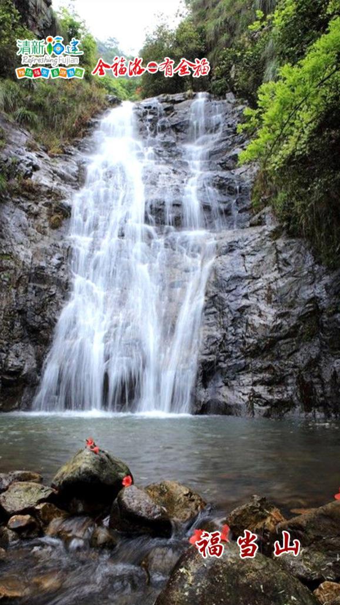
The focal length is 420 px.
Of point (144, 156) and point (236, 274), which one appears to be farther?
point (144, 156)

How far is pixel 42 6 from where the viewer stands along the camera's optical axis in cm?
1978

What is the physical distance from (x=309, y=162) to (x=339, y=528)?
642 cm

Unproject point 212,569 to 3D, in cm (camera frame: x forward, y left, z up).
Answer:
(217, -22, -139)

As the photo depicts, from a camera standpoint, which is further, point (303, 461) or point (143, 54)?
point (143, 54)

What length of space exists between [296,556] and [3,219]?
11961mm

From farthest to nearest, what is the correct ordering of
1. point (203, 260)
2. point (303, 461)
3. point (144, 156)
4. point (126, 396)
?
point (144, 156)
point (203, 260)
point (126, 396)
point (303, 461)

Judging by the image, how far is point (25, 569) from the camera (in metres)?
2.86

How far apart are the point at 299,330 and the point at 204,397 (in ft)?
8.46

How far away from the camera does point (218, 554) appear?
7.39 feet

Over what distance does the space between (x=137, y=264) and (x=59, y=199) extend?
3.75 m

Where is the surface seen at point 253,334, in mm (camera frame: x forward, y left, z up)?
(9547, -1906, -727)

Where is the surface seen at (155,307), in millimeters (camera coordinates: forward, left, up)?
(11375, 393, -128)

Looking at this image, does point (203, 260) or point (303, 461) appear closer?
point (303, 461)

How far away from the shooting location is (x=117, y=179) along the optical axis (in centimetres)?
1570

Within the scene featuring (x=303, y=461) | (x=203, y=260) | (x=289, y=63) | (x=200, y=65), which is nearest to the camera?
(x=303, y=461)

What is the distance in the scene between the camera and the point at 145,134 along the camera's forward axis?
1911cm

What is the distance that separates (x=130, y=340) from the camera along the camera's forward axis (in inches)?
413

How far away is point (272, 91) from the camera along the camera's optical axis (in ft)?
26.1

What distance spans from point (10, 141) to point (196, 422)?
1211cm

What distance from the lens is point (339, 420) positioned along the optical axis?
8047mm

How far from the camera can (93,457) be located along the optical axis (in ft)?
12.6

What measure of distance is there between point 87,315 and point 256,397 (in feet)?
16.4
